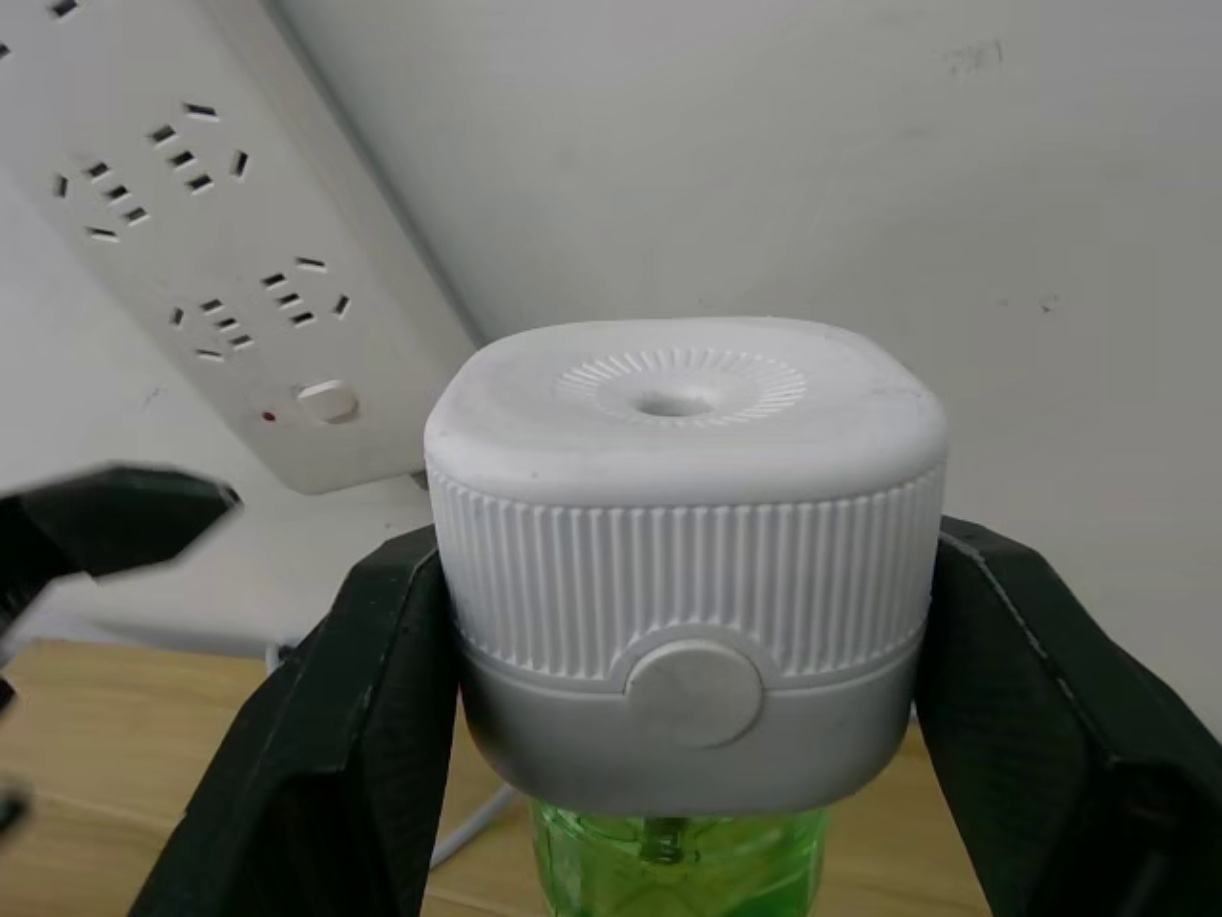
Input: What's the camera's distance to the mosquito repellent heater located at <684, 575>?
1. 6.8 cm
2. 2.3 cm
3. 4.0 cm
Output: 1.
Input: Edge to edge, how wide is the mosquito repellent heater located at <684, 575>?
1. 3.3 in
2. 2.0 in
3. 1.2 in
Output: 2.
